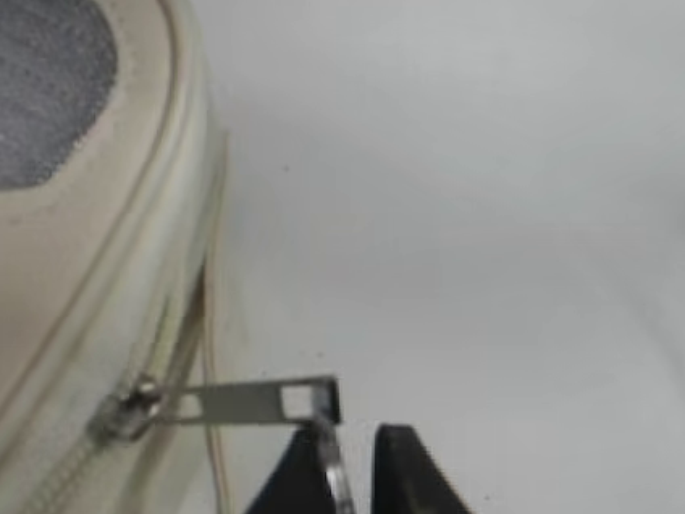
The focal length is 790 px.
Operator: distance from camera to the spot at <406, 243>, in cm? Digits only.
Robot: 27.8
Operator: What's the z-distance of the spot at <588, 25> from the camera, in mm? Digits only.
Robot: 327
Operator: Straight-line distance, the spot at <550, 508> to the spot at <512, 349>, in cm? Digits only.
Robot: 5.0
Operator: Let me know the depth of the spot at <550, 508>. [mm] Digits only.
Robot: 239
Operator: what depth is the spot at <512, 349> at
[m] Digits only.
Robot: 0.262
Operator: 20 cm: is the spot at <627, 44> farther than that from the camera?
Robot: Yes.
